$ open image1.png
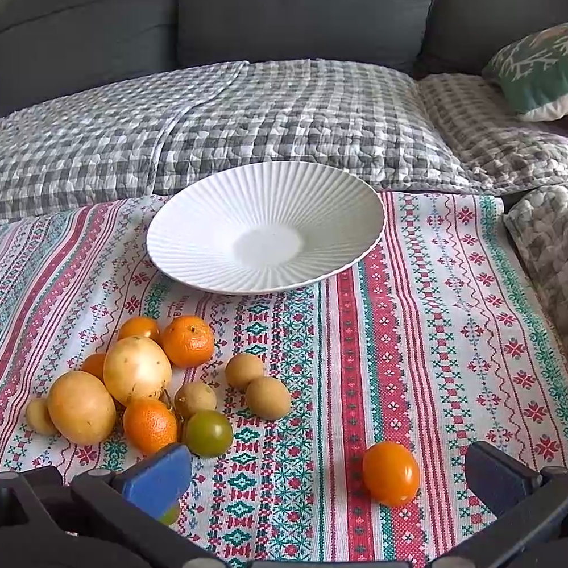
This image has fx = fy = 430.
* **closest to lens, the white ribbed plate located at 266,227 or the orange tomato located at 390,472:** The orange tomato
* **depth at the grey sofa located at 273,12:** 66.6cm
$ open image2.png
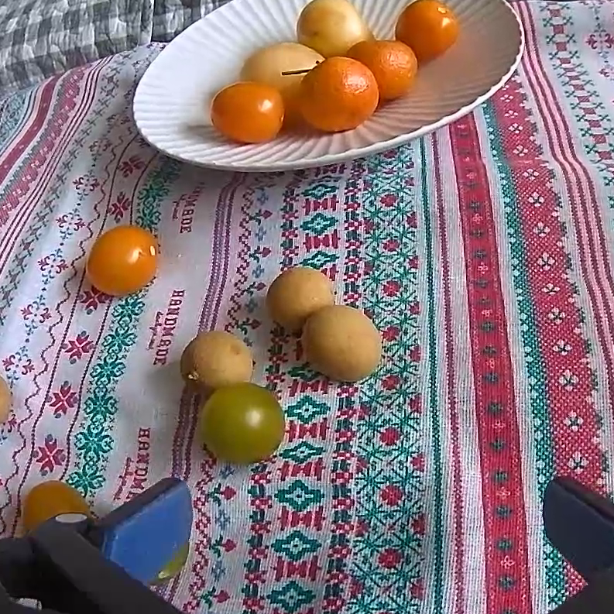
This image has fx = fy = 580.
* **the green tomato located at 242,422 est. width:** 3.0cm
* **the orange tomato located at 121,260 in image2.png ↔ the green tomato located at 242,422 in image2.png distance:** 10.9cm
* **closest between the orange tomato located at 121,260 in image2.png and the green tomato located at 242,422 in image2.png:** The green tomato
